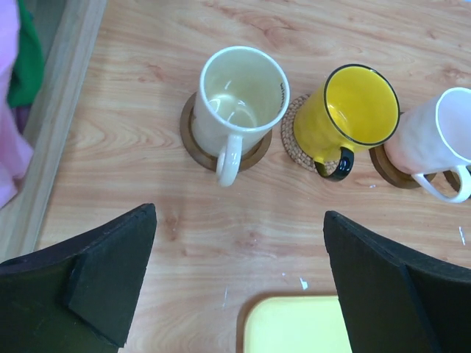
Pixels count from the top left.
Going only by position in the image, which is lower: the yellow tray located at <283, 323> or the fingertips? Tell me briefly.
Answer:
The yellow tray located at <283, 323> is lower in the image.
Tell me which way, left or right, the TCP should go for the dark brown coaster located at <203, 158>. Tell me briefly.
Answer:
Left, judging by the image.
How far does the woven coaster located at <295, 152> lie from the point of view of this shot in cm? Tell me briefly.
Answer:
Maybe 35.7 centimetres.
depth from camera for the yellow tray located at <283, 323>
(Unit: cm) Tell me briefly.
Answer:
31.8 centimetres from the camera.
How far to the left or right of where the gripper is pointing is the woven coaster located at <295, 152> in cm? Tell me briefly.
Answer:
For the woven coaster located at <295, 152>: 6.6 centimetres right.
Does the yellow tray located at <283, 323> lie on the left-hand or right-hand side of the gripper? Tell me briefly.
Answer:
Should be right.
